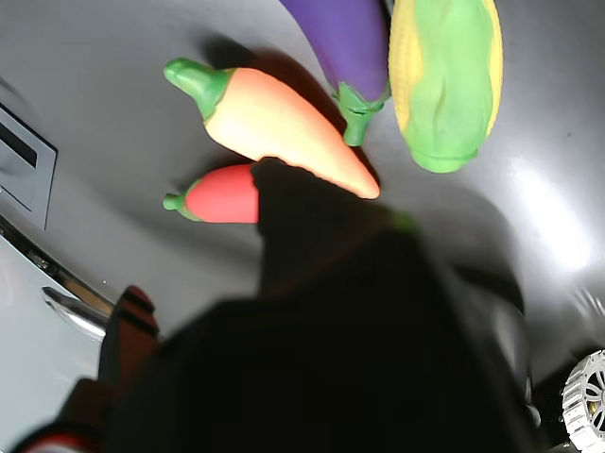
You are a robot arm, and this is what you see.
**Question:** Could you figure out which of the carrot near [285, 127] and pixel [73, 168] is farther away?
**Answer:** pixel [73, 168]

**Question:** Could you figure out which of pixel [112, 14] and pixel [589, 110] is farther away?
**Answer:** pixel [112, 14]

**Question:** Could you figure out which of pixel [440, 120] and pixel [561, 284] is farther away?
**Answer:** pixel [561, 284]

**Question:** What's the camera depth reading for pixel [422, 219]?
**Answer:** approximately 263 mm

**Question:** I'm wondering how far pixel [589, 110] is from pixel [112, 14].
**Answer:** approximately 300 mm

